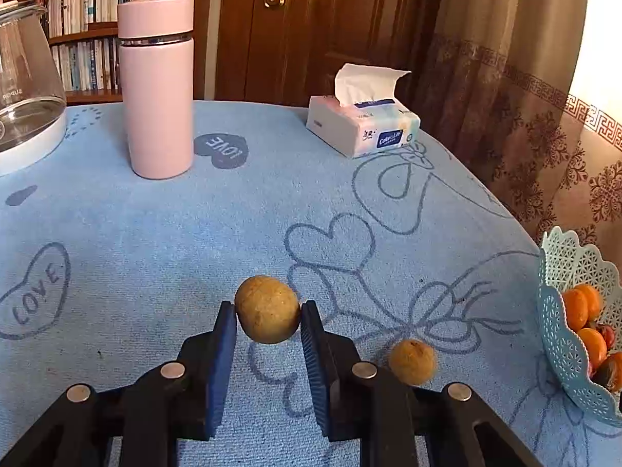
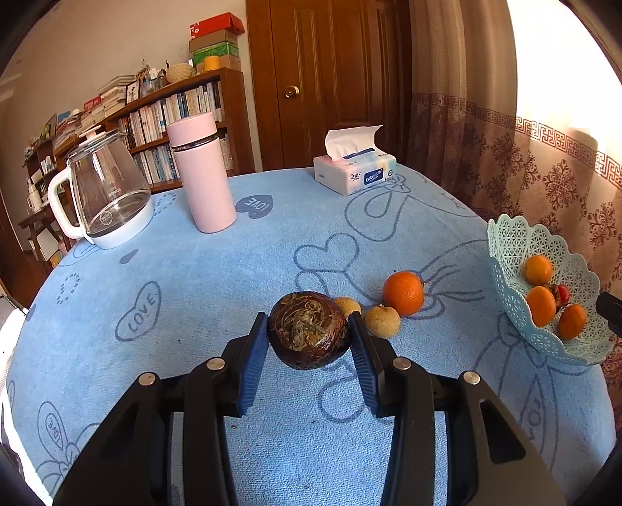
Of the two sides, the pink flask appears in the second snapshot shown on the left.
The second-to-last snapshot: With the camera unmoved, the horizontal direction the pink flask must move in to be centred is right.
